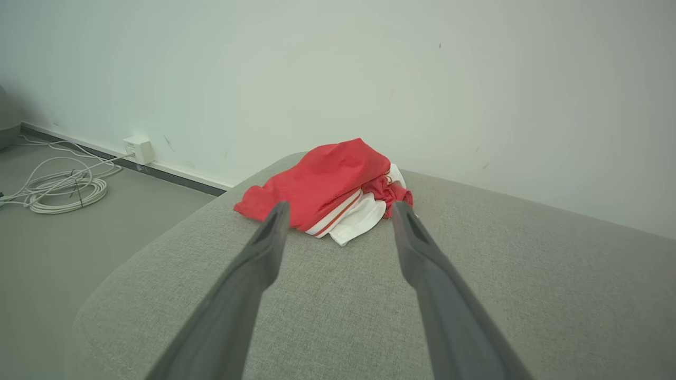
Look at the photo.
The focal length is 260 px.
Guess how far the point at [92, 307] is from the lens. (Unit: inches)
9 inches.
How far does the wall socket located at [138, 150] lie from the point of view of this shot (inches)?
36 inches.
Tell me the distance from the viewpoint to the point at [601, 248]. (Unit: inches)
13 inches.
Is the point at [357, 284] less than 5 inches away from where the picture was taken? True or false?
False.
What's the camera's distance to the point at [303, 73] (inches)?
25 inches.
Can you tell how much farther the camera is from the point at [582, 183] than from the point at [259, 288] (inches)?
18 inches.
i need the depth for the point at [190, 298]
(Unit: inches)
9 inches.
